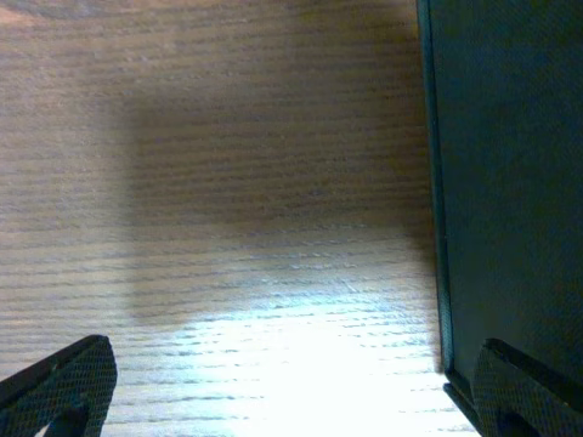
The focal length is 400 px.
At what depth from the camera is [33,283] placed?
138 millimetres

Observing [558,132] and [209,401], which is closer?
[558,132]

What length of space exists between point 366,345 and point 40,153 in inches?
5.22

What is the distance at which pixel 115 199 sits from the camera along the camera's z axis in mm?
136

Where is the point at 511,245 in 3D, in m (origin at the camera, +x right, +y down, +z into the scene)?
(0.052, 0.006, 0.093)

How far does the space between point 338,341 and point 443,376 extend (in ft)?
0.14

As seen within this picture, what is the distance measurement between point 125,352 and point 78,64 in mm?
101

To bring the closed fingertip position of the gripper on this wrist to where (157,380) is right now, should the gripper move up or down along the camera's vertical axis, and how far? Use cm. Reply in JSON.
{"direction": "down", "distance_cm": 2.5}

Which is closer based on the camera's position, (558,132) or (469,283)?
(558,132)

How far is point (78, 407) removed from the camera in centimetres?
8.2

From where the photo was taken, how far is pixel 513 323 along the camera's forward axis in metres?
0.10

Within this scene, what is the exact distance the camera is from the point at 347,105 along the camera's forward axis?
0.443 feet

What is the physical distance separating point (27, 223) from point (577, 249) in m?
0.16

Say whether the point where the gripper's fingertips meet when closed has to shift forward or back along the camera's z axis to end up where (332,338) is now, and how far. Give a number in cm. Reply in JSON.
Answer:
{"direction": "forward", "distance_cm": 4.8}

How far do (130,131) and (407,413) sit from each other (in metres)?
0.14

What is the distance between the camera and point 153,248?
138mm

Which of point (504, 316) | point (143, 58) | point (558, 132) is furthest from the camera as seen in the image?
point (143, 58)

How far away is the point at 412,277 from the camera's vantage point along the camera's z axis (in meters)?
0.14

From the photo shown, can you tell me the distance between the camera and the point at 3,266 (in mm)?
138

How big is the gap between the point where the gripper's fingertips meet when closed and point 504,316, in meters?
0.06

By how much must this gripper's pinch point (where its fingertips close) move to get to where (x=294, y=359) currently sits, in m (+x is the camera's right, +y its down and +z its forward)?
(0.002, 0.018, 0.048)

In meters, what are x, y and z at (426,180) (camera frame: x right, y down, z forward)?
(0.048, -0.013, 0.138)

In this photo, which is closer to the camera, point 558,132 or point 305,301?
point 558,132

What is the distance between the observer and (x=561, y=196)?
0.07 meters

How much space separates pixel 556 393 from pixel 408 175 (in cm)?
8.5

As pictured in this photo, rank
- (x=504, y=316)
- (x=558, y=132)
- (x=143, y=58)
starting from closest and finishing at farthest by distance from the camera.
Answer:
(x=558, y=132) < (x=504, y=316) < (x=143, y=58)

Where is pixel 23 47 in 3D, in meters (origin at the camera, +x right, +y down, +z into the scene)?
(-0.090, -0.057, 0.130)
